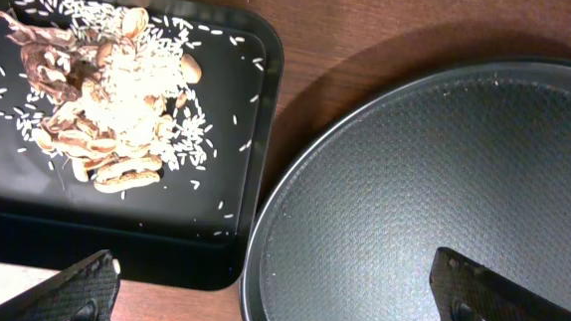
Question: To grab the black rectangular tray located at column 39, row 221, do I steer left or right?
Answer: Easy: left.

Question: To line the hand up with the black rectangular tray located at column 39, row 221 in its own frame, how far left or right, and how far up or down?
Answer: Aligning the claw with the black rectangular tray located at column 39, row 221 in the end effector's frame takes 0.186 m to the left and 0.086 m down.

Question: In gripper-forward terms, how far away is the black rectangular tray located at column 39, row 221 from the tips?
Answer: The black rectangular tray located at column 39, row 221 is 0.131 m ahead.

